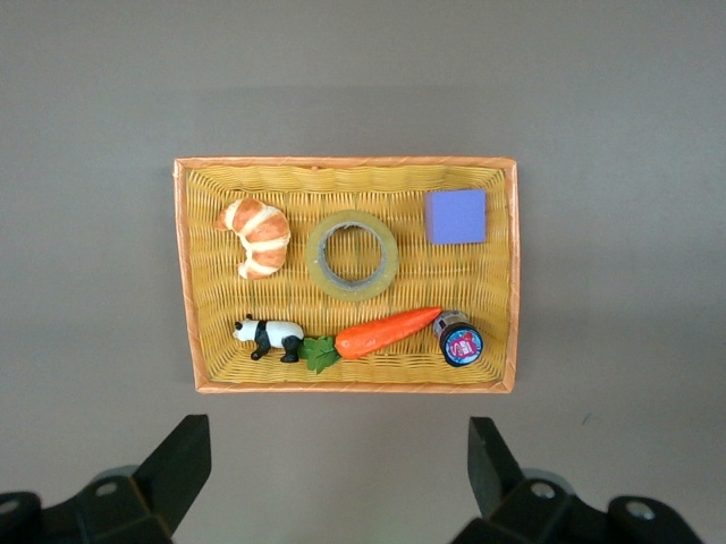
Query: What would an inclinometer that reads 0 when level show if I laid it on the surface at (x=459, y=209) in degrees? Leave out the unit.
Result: 0
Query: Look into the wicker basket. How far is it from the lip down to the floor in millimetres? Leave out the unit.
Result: 65
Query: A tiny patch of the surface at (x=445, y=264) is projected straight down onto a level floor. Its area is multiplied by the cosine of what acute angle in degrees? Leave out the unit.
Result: 3
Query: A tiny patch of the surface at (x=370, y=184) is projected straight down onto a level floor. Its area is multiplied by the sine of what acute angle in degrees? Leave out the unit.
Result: 26
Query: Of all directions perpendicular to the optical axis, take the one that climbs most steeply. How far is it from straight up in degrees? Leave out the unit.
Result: 82
